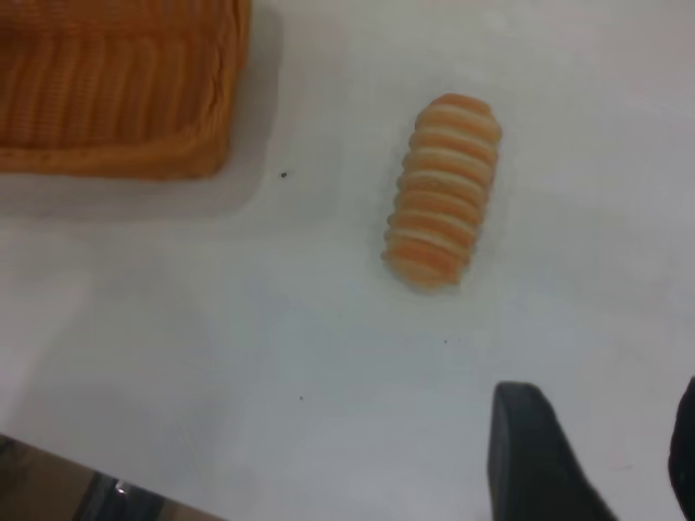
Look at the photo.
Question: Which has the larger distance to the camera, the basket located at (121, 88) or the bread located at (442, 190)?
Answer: basket

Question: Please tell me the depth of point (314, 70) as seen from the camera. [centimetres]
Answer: 54.5

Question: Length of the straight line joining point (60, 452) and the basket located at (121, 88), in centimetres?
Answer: 28.0

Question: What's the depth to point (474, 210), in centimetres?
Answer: 44.4

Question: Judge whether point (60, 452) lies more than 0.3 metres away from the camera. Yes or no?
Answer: Yes.

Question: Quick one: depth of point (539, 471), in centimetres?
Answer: 9.3

